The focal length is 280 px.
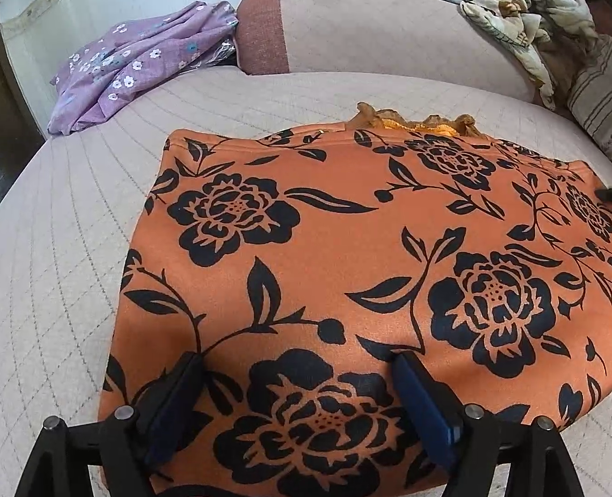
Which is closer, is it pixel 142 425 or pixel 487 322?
pixel 142 425

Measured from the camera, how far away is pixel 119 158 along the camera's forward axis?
0.254m

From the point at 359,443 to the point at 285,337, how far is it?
0.169 ft

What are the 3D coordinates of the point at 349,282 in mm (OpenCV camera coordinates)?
(19, 15, 123)

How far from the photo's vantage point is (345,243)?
0.137 meters

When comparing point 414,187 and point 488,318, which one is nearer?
point 488,318

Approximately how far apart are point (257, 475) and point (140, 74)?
59.6cm

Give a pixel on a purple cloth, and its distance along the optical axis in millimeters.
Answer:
[139, 65], 378 millimeters

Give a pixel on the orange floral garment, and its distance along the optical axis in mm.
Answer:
(343,296), 119 mm

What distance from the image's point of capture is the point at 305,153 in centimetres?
19.1

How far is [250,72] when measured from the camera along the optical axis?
18.82 inches

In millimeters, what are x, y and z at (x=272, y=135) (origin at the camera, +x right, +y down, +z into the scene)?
(-28, -97, 225)

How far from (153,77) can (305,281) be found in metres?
0.530

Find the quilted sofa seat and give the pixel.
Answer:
(26,309)

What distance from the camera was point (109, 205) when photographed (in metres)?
0.194

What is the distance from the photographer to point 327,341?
10.7cm

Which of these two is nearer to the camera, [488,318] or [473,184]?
[488,318]

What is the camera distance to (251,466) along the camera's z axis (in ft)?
0.246

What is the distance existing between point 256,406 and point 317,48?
1.874 feet

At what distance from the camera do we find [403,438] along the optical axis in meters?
0.080
